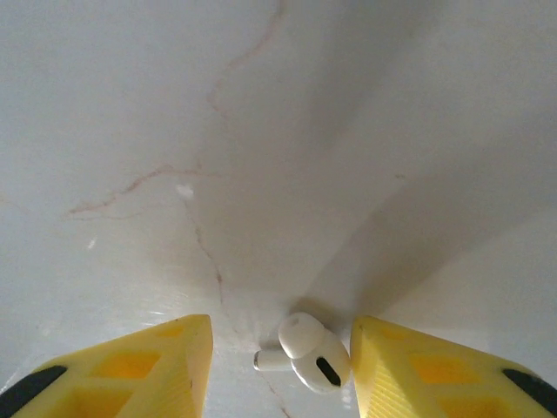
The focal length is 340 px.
does the tabletop at (262, 131) sit further than 0.15 m away from the lens No.
camera distance: the white earbud at (306, 351) less than point (77, 286)? Yes.
Which object has the greater depth, point (325, 293) or point (21, 373)? Point (21, 373).
